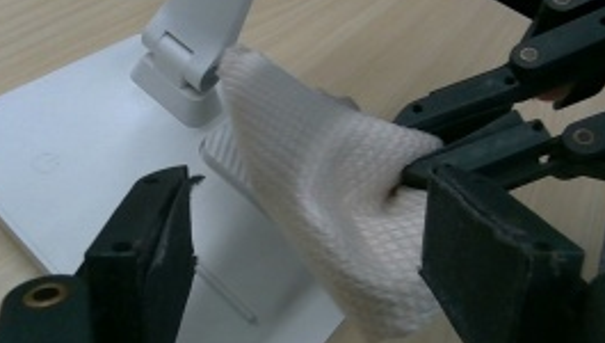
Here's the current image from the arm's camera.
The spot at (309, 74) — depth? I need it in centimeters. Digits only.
30.2
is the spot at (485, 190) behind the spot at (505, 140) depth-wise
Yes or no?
no
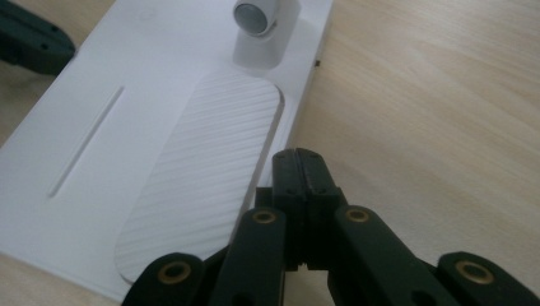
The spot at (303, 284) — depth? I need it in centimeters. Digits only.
10.4
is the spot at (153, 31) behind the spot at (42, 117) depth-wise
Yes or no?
yes
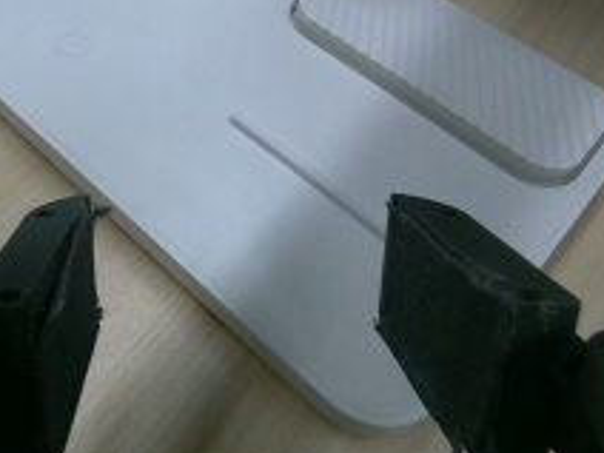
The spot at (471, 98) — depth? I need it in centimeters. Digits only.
17.3
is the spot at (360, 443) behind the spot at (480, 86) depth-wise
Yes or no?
no
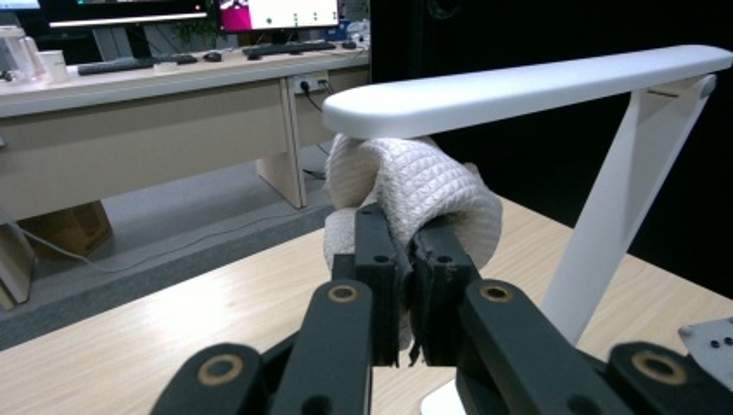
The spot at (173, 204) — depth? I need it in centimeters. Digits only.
208.2
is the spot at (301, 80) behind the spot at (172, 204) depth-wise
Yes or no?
no
